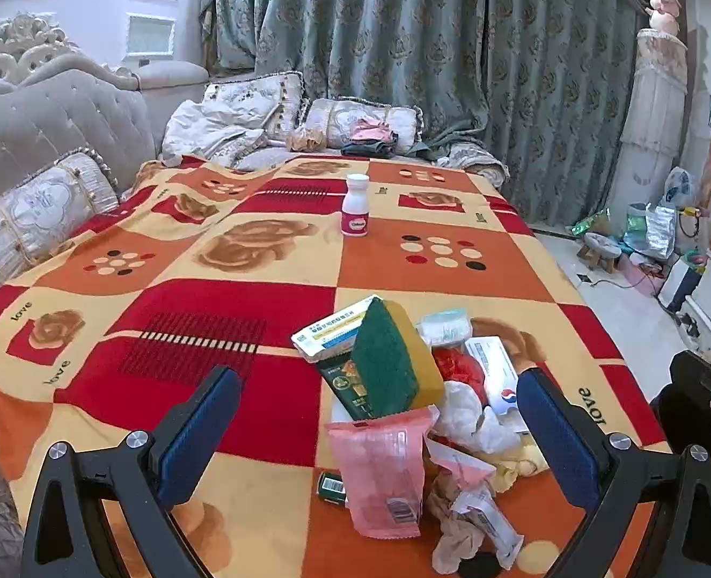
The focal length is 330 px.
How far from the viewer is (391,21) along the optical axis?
1.478m

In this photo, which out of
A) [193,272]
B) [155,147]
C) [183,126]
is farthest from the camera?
[183,126]

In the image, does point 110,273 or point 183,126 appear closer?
point 110,273

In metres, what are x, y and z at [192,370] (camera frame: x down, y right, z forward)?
(0.086, -0.173, 0.313)

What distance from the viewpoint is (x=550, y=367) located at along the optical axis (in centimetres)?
33.9

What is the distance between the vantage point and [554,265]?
55.7 centimetres

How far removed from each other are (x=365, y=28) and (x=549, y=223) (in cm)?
187.7

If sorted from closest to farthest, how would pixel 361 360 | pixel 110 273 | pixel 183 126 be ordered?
pixel 361 360 → pixel 110 273 → pixel 183 126

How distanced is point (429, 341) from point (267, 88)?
1.978m

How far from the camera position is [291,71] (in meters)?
1.714

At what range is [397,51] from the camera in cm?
155.7

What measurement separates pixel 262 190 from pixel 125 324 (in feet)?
1.700

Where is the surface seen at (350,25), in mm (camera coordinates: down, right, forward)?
(-1578, -65, 1528)

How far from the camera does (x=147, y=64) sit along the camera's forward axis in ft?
4.196

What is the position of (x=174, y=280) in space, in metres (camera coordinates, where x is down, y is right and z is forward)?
(-0.010, -0.273, 0.444)

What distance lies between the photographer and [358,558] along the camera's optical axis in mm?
178

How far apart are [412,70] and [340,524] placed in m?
2.019

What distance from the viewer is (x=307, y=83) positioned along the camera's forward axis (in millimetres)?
1739

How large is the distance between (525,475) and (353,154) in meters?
1.440

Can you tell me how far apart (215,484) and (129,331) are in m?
0.241

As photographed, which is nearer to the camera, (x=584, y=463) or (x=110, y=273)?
(x=584, y=463)

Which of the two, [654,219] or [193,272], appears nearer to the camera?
[193,272]

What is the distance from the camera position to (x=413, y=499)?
0.172m
